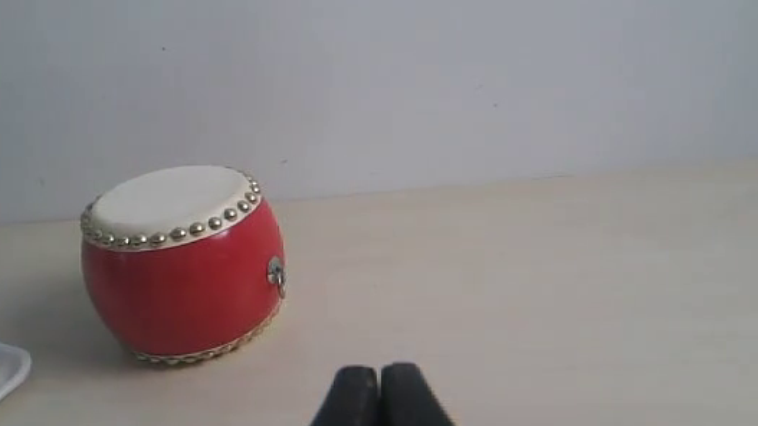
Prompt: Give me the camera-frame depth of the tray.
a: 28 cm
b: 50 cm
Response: b

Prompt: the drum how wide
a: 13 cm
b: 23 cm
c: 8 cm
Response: a

